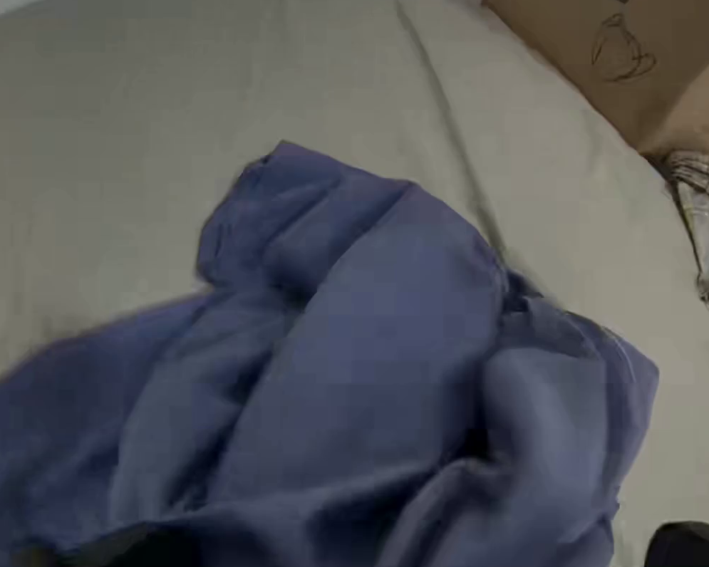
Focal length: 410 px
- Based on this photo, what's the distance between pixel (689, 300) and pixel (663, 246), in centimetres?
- 7.7cm
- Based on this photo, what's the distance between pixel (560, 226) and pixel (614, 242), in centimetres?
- 7.4cm
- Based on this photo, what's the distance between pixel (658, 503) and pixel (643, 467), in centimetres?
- 3.0cm
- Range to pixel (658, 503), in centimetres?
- 20.1cm
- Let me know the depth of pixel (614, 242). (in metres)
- 0.357m
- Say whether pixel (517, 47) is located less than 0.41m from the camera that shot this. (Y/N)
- N
